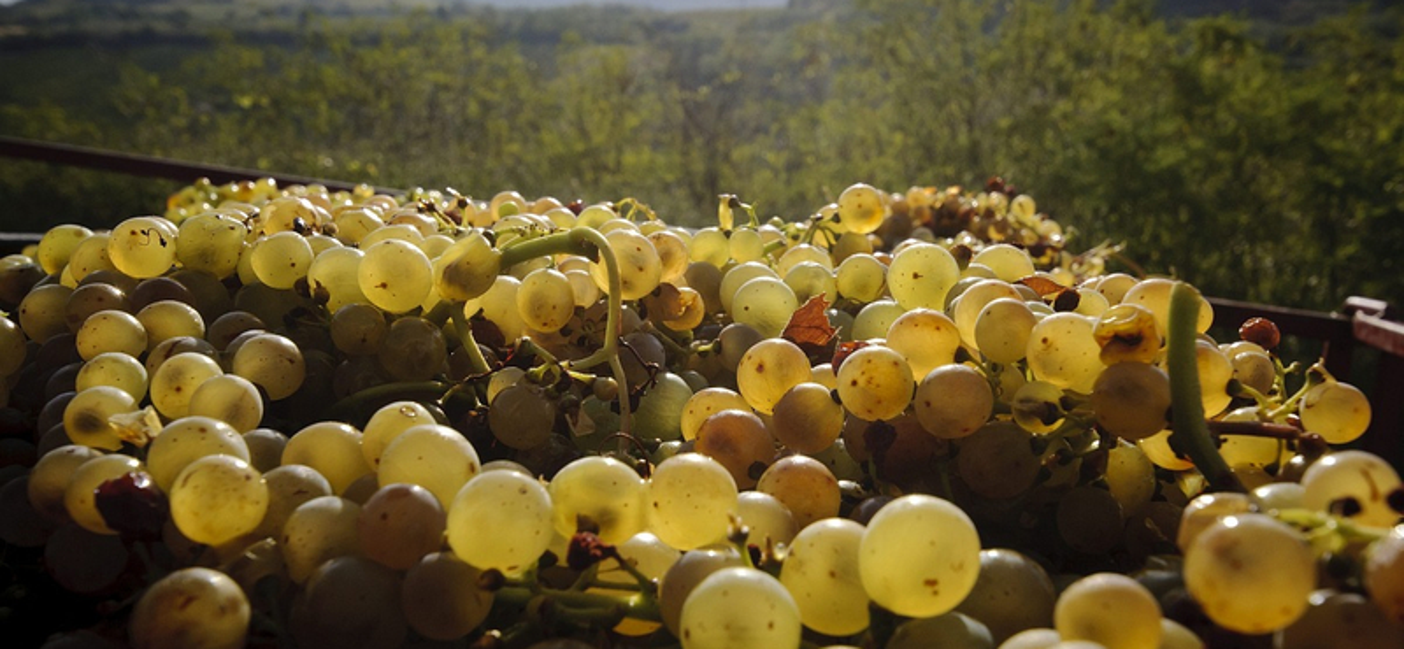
1. How far would I have to move to get from the green vine stem located at x=1190, y=393 to the green grape located at x=1250, y=572 in a straight line?
~4.4 centimetres
2. Is the green grape located at x=1250, y=572 more than 3 centimetres in width? True or false?
false
3. Estimate the green vine stem located at x=1190, y=393's real width, not how big it looks in the image.
~0.4 centimetres
4. quick check: the green grape located at x=1250, y=572 or the green vine stem located at x=1190, y=393 closer to cam?
the green grape
